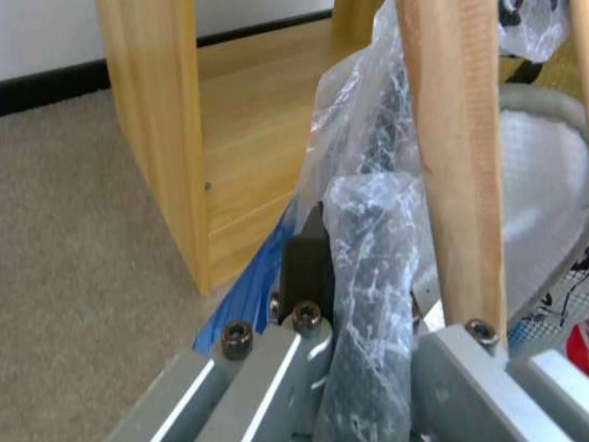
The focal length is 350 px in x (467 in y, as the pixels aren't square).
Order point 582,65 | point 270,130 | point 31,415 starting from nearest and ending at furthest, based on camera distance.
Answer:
point 582,65 < point 31,415 < point 270,130

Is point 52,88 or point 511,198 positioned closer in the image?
point 511,198

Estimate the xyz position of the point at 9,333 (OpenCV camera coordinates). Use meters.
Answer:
(-0.371, 0.110, 0.451)

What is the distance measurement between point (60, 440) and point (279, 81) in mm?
660

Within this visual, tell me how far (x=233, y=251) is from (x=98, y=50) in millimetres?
479

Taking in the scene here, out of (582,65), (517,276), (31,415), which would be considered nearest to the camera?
(582,65)

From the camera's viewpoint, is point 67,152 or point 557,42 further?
point 67,152

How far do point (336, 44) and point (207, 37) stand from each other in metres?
0.34

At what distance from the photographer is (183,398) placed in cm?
7.6

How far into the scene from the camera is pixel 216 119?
70.7 centimetres

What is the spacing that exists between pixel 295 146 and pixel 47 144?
47.2 centimetres

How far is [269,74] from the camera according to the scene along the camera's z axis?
83.6 centimetres

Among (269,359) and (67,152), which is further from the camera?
(67,152)

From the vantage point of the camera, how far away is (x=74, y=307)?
0.48 meters

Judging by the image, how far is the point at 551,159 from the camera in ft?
0.45

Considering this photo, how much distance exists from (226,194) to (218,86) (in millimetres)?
287

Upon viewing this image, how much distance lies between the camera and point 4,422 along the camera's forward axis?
392 millimetres

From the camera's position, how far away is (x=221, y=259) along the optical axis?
1.721 feet

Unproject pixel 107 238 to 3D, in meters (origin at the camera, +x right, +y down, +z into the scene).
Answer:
(-0.297, 0.022, 0.555)

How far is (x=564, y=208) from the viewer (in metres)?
0.14

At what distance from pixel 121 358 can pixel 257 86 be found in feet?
1.74

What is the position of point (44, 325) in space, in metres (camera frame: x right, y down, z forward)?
(-0.333, 0.105, 0.462)

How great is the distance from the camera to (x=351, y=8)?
3.020 feet
